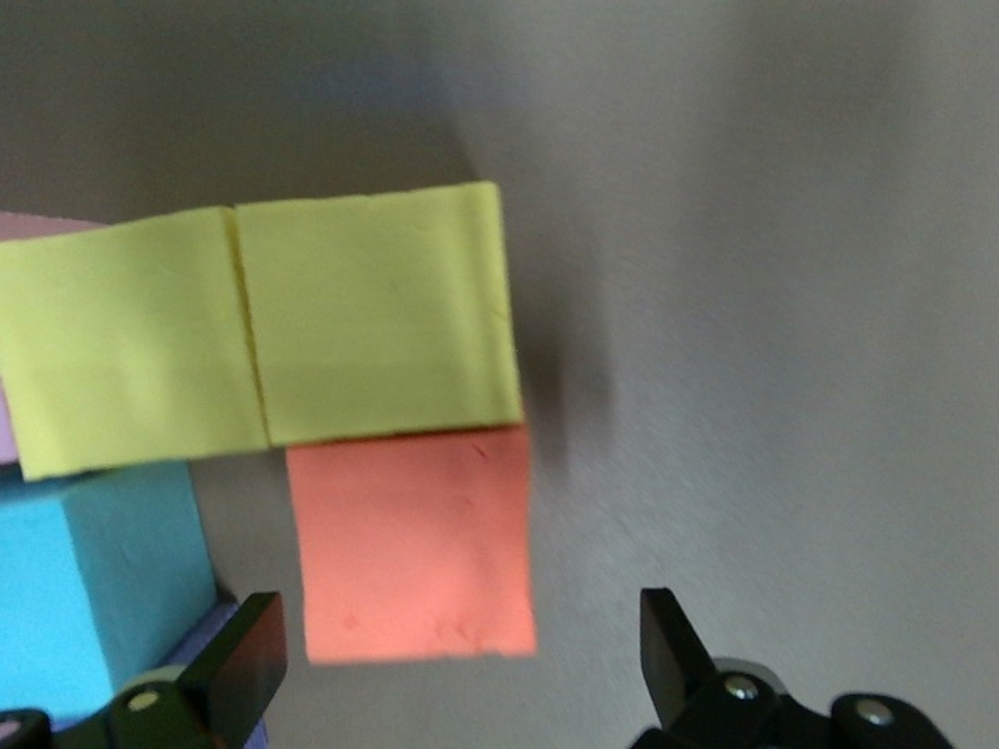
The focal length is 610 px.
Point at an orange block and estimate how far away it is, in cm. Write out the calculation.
Location: (411, 521)
Edge pixels: (300, 549), (526, 541)
Span in the image = √((526 - 300)² + (549 - 541)²) = 226 px
Physical span ≈ 5.8 cm
Depth = focal length × physical span / span in the image = 610 × 5.8 / 226 = 15.7 cm
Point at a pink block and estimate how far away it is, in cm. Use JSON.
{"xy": [16, 225], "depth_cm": 15.9}
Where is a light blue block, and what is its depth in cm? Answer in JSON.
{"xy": [105, 568], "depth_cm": 16.6}
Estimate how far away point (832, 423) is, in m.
0.210
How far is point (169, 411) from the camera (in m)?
0.150
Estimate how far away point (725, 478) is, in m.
0.213
